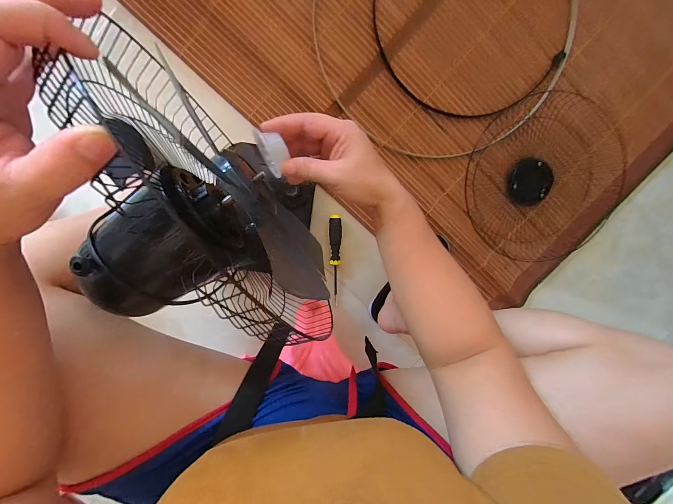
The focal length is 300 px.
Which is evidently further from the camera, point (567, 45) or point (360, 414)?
point (567, 45)

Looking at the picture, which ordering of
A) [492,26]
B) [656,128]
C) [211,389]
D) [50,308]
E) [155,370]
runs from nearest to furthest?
[50,308] < [155,370] < [211,389] < [492,26] < [656,128]

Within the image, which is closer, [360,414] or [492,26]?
[360,414]

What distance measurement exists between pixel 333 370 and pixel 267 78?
0.583m

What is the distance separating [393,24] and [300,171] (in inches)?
20.24

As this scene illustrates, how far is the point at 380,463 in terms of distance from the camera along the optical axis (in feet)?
0.688

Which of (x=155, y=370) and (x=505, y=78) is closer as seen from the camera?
(x=155, y=370)

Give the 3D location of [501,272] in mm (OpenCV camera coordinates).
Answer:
(373, 45, 679)

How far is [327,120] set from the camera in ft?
0.916

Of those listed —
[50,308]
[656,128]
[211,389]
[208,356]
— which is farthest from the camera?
[656,128]

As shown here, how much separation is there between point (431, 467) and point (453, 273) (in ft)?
0.561

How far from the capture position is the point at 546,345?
1.135 feet

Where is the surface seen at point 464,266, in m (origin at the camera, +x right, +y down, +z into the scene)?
(0.292, 0.032, 0.683)

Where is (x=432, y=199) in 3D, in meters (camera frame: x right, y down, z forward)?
(0.211, -0.116, 0.659)

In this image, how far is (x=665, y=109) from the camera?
705 millimetres

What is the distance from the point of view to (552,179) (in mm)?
664

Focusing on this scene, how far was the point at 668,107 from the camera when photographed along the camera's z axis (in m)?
0.704

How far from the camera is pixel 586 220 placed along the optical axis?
685 millimetres

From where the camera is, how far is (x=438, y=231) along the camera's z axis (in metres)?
0.665

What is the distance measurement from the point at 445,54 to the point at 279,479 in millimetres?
751

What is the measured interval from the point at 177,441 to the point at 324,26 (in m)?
0.716

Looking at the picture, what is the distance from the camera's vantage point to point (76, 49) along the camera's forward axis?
0.144 meters

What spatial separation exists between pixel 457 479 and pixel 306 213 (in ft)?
1.667
